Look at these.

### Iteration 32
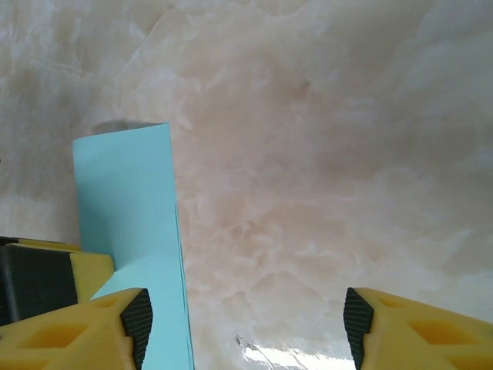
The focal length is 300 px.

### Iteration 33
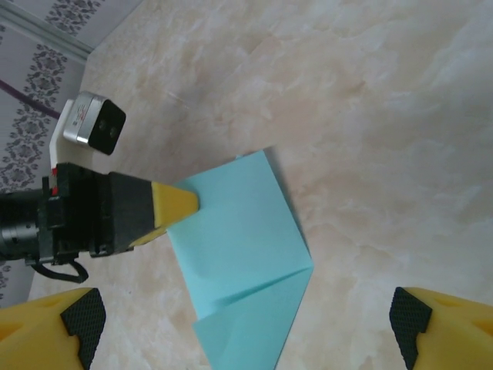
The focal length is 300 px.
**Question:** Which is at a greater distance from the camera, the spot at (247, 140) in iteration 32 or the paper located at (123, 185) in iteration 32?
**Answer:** That would be the paper located at (123, 185) in iteration 32.

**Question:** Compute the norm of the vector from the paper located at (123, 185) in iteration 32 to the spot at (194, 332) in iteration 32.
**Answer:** Approximately 127 mm.

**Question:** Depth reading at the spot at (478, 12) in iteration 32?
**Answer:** Maybe 128 mm.

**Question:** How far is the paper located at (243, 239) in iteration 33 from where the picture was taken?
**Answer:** It's roughly 237 mm from the lens.

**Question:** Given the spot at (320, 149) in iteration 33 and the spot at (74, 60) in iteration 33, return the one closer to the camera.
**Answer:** The closer one is the spot at (320, 149) in iteration 33.

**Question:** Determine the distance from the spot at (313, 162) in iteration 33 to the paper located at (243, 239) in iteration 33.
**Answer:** The distance is about 81 mm.

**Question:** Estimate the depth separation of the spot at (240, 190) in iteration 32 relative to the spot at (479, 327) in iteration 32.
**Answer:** The spot at (240, 190) in iteration 32 is farther by 123 mm.

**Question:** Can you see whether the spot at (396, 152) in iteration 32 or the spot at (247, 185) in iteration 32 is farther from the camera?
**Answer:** Farther: the spot at (247, 185) in iteration 32

